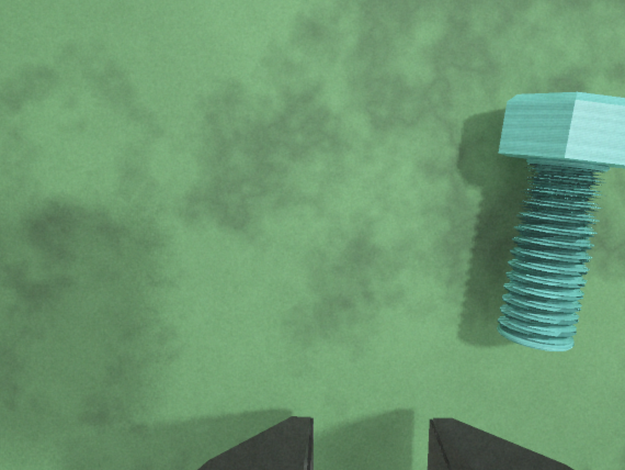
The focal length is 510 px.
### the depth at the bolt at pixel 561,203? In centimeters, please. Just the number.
9.8

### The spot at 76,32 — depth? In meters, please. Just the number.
0.108

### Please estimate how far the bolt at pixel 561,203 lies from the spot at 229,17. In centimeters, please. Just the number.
7.7

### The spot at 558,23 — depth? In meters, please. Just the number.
0.110

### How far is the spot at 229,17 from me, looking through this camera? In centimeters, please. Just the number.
10.9

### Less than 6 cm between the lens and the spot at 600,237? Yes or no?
no

